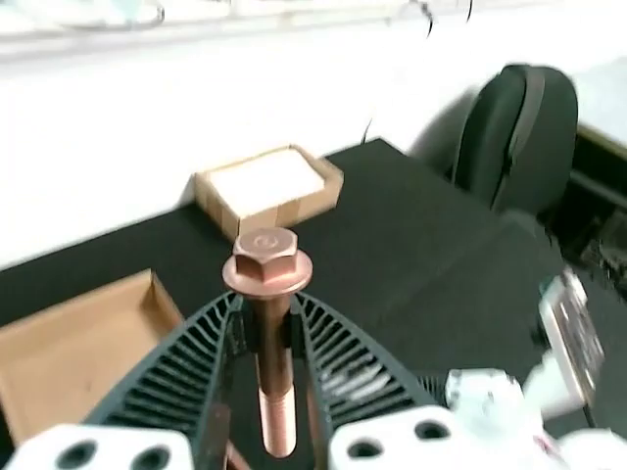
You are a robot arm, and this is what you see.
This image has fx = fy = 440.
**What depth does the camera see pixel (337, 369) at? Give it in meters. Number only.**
0.092

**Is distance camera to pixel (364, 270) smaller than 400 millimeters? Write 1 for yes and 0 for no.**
0

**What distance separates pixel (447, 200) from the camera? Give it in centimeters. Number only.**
83.4

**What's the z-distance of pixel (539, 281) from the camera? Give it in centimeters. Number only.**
70.7

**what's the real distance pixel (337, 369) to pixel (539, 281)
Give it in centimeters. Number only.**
71.8

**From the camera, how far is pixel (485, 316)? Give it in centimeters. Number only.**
61.8

